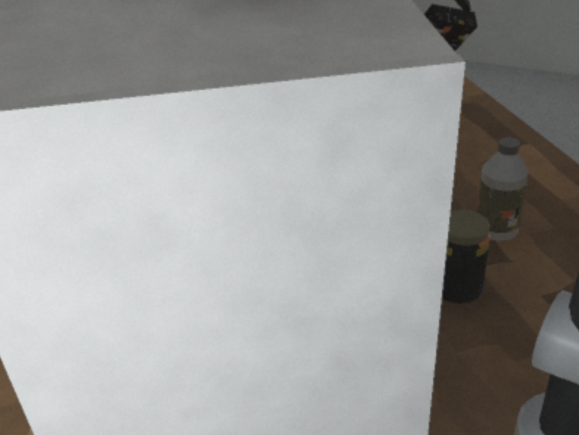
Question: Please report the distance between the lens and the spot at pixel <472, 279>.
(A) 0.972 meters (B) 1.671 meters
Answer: (A)

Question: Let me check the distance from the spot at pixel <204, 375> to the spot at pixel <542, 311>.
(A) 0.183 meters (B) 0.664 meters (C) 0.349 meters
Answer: (B)

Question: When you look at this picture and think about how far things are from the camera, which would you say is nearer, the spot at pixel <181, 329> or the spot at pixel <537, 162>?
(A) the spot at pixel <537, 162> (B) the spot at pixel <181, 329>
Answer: (B)

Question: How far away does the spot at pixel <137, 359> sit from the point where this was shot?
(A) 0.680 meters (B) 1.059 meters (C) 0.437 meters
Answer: (C)

